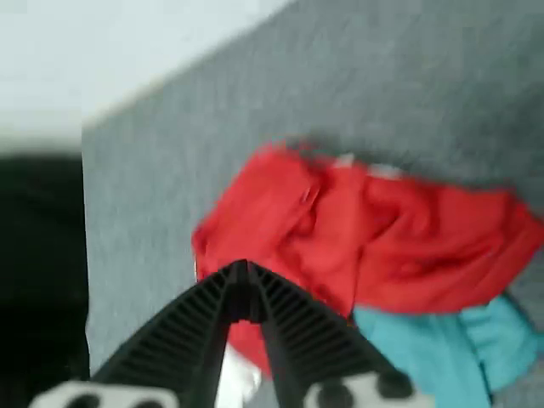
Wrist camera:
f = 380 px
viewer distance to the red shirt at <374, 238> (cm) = 26.6
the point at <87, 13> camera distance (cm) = 40.6
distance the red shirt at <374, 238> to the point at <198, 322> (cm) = 19.1
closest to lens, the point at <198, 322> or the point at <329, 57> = point at <198, 322>
